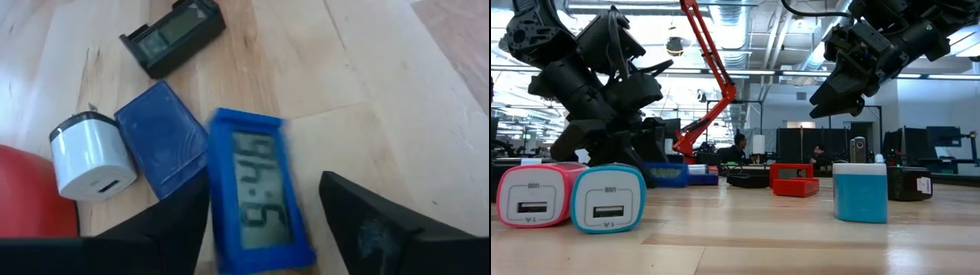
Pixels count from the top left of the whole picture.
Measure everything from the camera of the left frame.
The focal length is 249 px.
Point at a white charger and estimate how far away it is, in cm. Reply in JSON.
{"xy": [91, 157], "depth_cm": 11.0}
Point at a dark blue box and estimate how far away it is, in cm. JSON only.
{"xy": [164, 137], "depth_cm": 12.1}
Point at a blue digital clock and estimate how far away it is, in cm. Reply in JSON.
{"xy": [256, 191], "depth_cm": 9.6}
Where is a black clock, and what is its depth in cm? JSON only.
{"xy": [172, 34], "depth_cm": 15.4}
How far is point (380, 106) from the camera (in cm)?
12.1
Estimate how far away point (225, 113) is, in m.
0.104
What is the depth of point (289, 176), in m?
0.109
